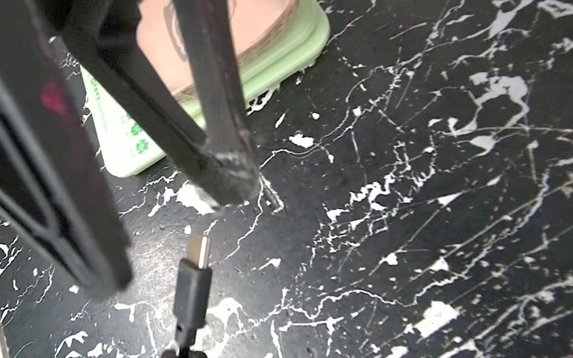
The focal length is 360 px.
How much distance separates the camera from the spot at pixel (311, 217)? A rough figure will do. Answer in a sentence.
It's about 230 mm away.
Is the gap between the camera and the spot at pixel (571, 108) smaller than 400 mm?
Yes
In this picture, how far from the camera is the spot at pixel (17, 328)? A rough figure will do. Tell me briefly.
260 mm or so.
